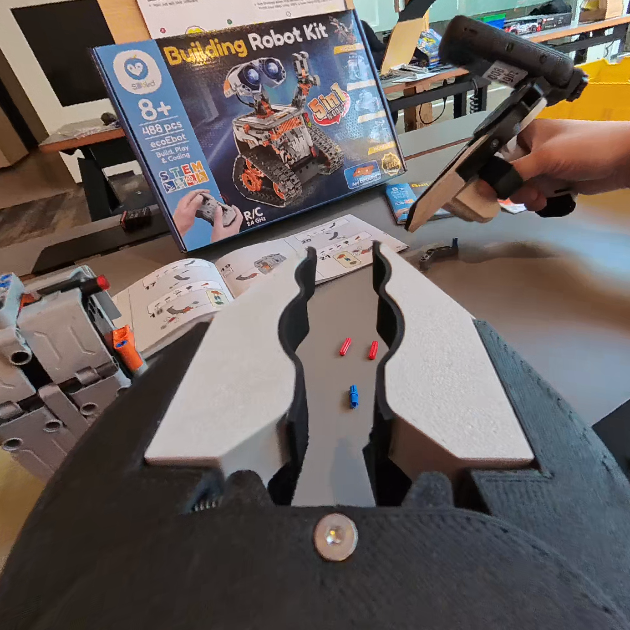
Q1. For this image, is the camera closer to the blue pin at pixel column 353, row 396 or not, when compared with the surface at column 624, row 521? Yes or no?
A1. No

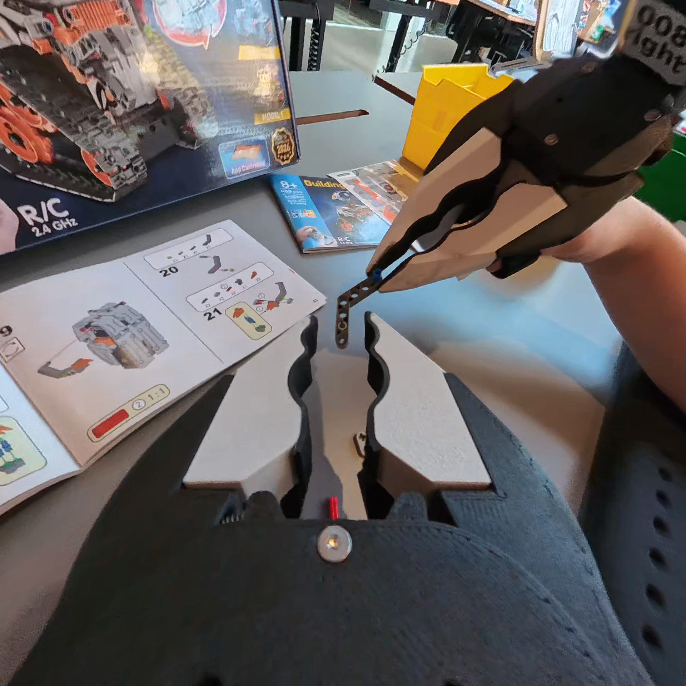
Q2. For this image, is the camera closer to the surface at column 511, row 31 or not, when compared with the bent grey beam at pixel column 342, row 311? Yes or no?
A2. No

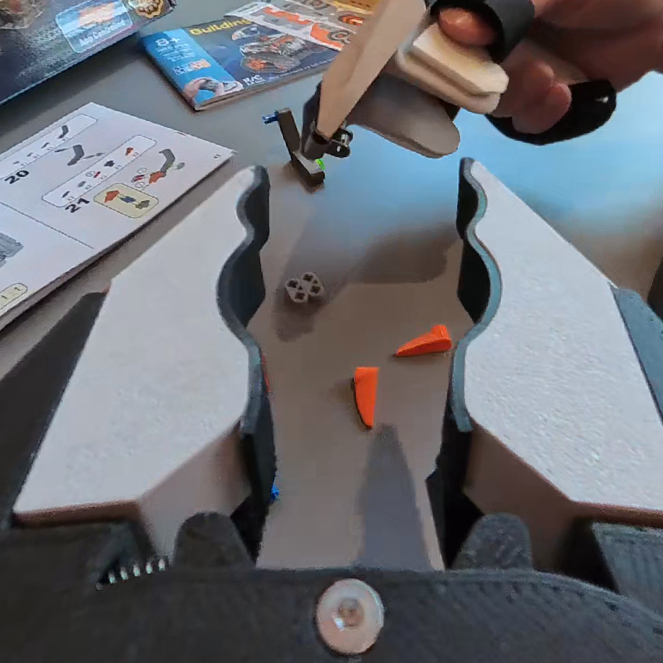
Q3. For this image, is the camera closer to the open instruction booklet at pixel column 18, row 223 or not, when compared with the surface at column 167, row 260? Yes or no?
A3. No

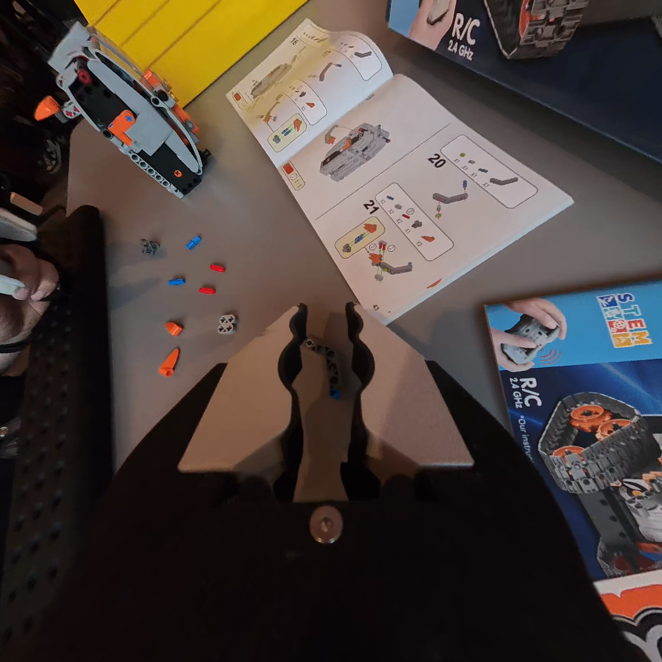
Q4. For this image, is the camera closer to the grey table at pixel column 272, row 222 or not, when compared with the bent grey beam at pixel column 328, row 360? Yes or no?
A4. No

